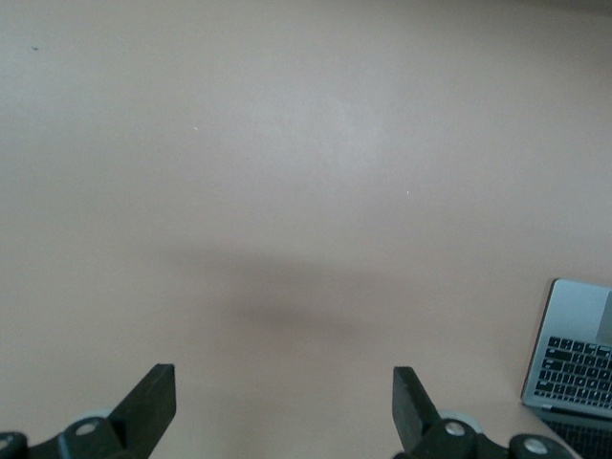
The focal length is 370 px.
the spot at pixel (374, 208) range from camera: 0.557 meters
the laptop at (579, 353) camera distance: 0.574 meters
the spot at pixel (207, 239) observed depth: 0.567 meters
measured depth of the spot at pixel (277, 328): 0.582 meters
